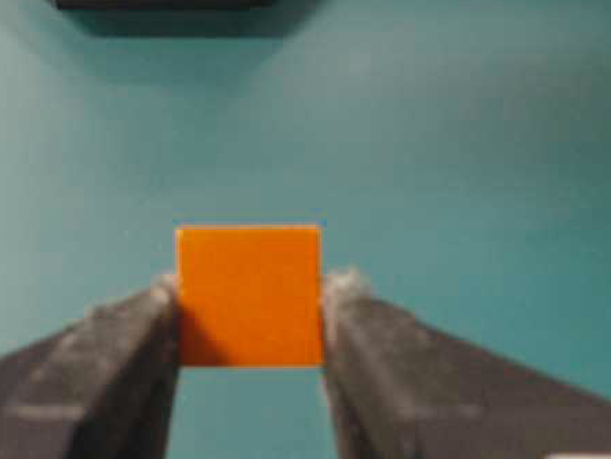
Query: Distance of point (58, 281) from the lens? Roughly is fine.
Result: Looks like 13in.
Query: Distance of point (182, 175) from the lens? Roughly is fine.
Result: Looks like 14in.
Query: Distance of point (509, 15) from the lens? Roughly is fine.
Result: Looks like 16in.
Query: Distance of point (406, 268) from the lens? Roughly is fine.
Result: Looks like 14in.
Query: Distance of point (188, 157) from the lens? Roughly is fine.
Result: Looks like 14in.
